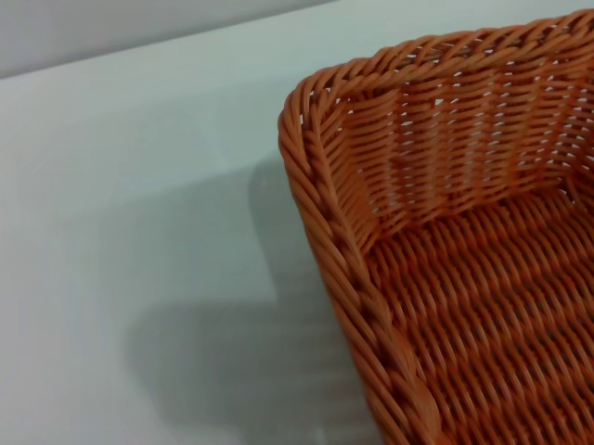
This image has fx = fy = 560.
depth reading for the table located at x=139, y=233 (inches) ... 14.7
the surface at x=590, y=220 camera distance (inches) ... 14.6
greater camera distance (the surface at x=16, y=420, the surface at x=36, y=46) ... surface at x=36, y=46
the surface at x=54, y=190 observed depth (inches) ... 15.3
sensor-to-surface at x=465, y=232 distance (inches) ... 14.4
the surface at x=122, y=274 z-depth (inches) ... 14.2
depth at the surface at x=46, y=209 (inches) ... 15.0
